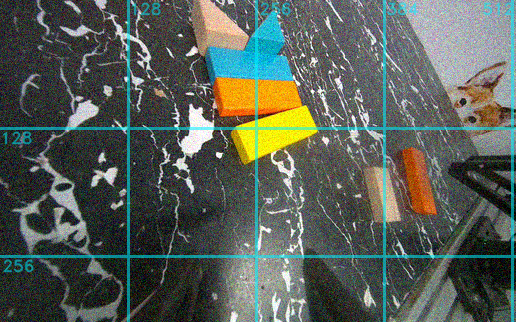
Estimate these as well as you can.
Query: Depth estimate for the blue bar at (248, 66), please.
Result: approx. 173 mm
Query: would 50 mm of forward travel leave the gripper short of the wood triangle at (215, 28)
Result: yes
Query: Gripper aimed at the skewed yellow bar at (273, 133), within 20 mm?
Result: no
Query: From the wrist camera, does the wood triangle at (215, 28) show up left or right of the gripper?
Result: left
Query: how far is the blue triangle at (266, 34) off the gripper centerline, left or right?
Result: 14 mm right
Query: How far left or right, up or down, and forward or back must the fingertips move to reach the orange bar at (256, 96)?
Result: 3 mm right; 59 mm up; 111 mm forward
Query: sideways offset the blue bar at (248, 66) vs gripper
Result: 4 mm left
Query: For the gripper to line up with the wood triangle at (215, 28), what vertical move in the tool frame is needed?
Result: 109 mm up
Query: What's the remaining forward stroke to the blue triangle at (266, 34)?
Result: approx. 142 mm
